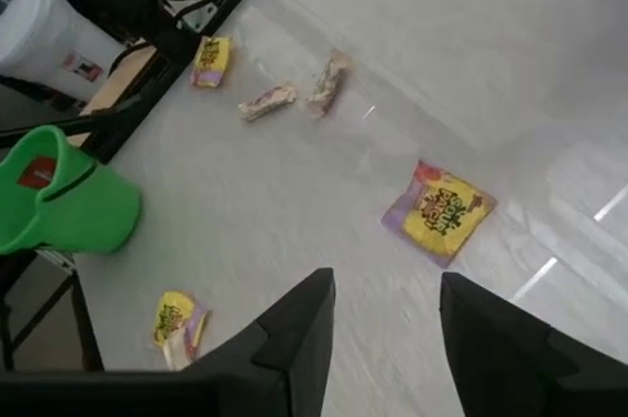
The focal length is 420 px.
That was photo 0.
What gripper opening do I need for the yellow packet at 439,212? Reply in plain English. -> The yellow packet at 439,212 is approximately 3.0 inches in width.
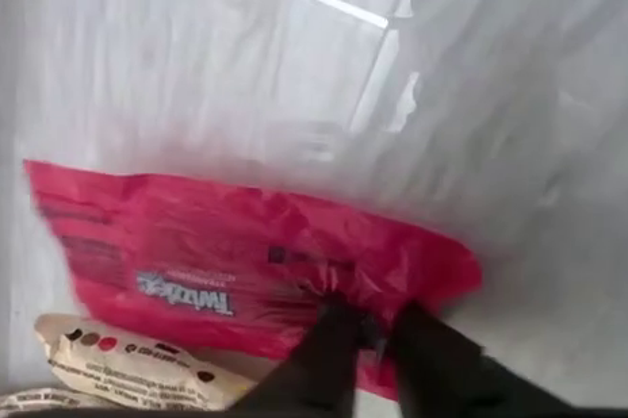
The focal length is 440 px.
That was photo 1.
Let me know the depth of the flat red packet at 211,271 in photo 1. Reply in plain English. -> The depth of the flat red packet at 211,271 in photo 1 is 3.7 inches.
